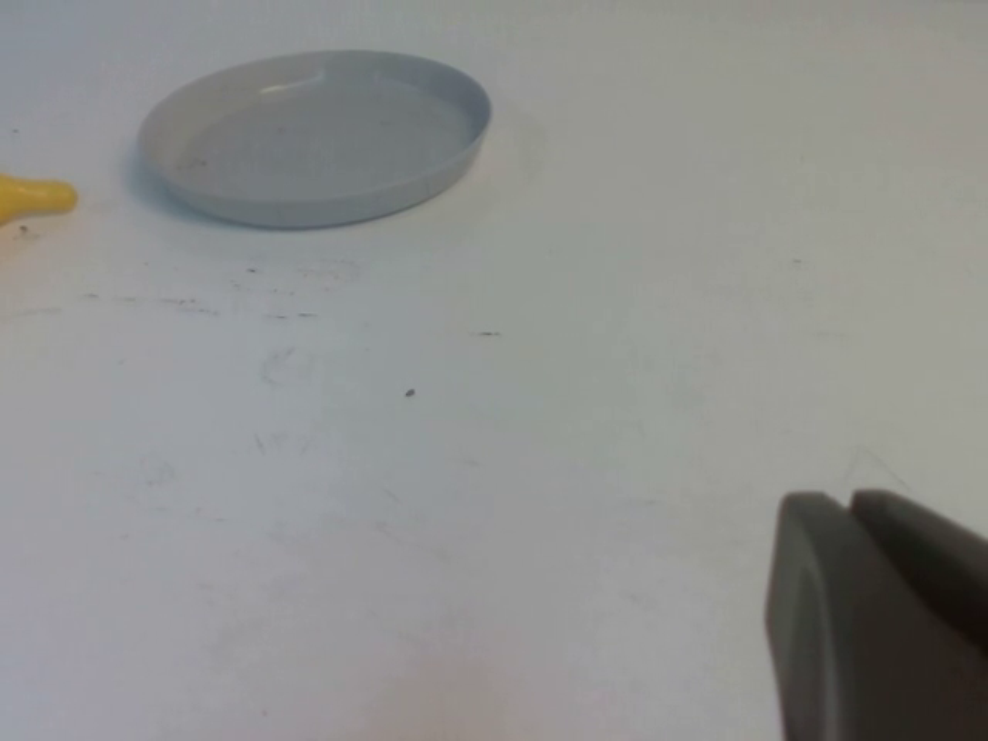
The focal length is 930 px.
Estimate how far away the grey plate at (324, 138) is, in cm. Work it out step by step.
Physical size ≈ 17.6 cm
Edge pixels: (144, 158), (488, 120)
Size in the image = √((488 - 144)² + (158 - 120)²) = 346 px
Distance = focal length · physical size / size in the image = 930 · 17.6 / 346 = 47.3 cm
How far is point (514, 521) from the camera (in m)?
0.30
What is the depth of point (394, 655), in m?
0.26
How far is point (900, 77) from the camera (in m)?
0.55
